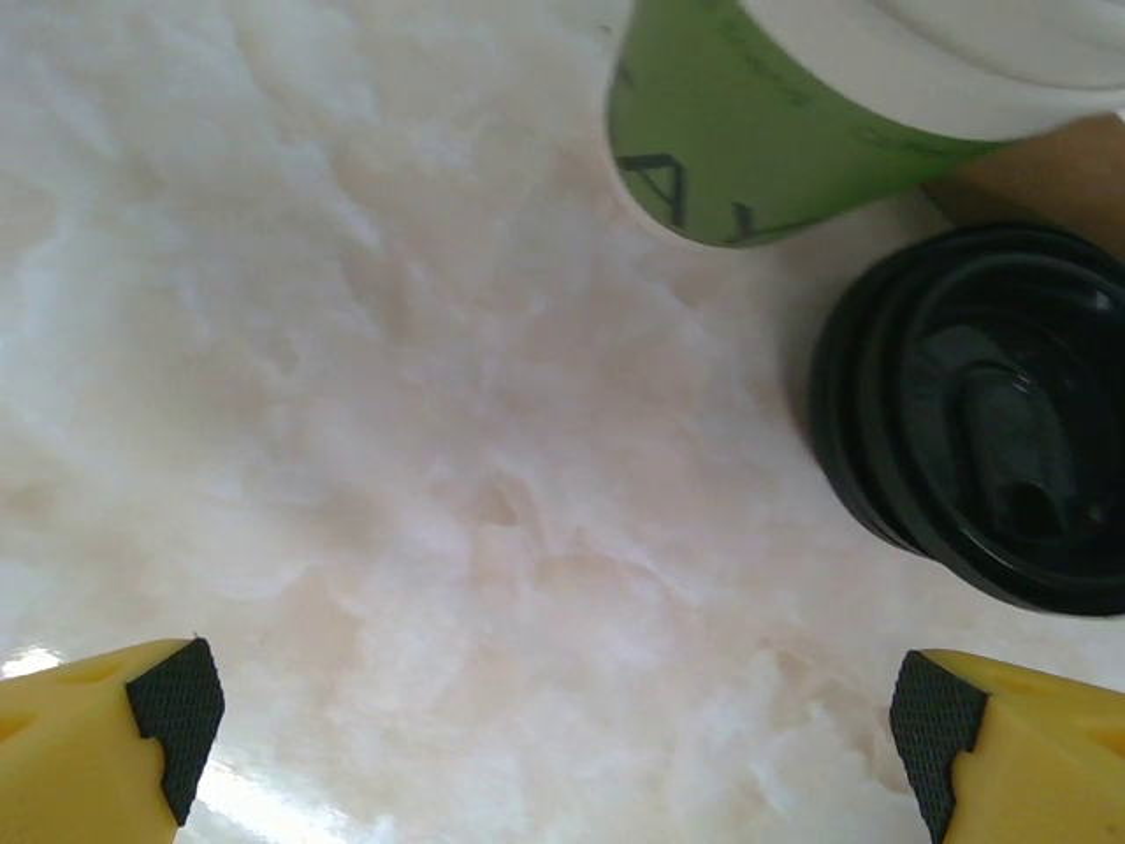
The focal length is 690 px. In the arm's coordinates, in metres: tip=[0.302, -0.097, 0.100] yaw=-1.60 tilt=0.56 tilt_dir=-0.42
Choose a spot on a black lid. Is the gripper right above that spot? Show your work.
Black lid: at (971, 373)
Going straight down, the gripper lands at: (475, 579)
Offset right in the picture ≈ 0.128 m
Offset up in the picture ≈ 0.055 m
Picture right, in the arm's axes = (cos(yaw), sin(yaw)) = (cos(-1.60), sin(-1.60)) = (-0.029, -1.000)
Picture up, in the arm's axes = (-sin(yaw), cos(yaw)) = (1.000, -0.029)
Move = offset right · picture right + offset up · picture up = 0.128 · (-0.029, -1.000) + 0.055 · (1.000, -0.029) = (0.051, -0.130) m
Goal = tip + move = (0.302, -0.097) + (0.051, -0.130) = (0.353, -0.227) m
Length of the move = √(0.051² + (-0.130)²) = 0.140 m
Lined up (within 0.02 m)? 0.140 ≥ 0.02, so no
